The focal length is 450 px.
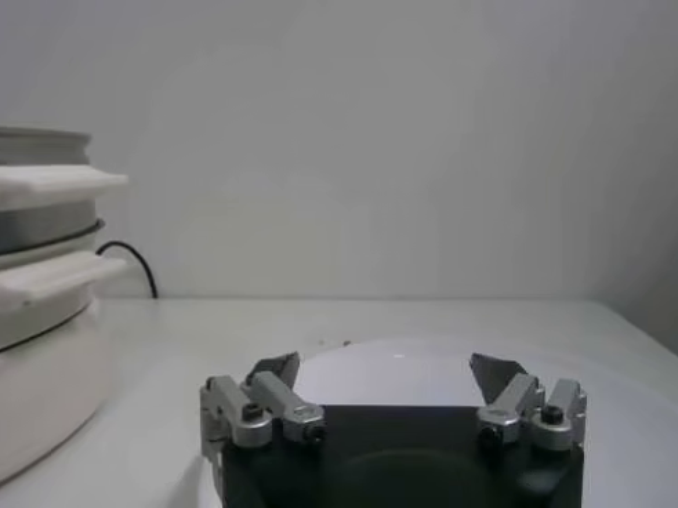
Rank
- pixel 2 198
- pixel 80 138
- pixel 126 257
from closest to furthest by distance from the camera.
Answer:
1. pixel 2 198
2. pixel 80 138
3. pixel 126 257

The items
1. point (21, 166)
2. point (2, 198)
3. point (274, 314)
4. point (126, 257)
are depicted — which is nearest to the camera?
point (2, 198)

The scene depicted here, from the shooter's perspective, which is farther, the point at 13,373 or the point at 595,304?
the point at 595,304

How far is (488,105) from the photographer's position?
55.8 centimetres

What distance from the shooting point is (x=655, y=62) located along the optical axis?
527 millimetres

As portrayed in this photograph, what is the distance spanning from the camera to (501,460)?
0.431 ft

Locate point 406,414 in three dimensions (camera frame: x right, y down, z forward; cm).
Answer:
(2.4, 5.7, 15.7)

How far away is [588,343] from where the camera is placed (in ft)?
1.594

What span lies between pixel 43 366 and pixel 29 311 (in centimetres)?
4.2

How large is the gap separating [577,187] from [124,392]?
0.571 meters

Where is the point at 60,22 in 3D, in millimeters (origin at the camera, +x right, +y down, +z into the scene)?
(-362, -300, 607)

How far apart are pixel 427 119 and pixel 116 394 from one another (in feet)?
1.501

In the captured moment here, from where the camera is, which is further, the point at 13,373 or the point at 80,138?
the point at 80,138

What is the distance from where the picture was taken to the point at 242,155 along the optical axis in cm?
61.1

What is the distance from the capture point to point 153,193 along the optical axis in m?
0.636

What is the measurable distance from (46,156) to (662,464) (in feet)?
1.477

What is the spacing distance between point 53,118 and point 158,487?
55.3 centimetres

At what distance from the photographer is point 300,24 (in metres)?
0.557

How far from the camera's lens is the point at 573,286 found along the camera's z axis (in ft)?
1.991

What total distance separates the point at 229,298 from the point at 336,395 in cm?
31.9

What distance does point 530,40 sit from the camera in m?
0.534

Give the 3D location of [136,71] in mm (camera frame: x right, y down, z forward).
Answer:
(-266, -241, 609)

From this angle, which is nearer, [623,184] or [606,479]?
[606,479]
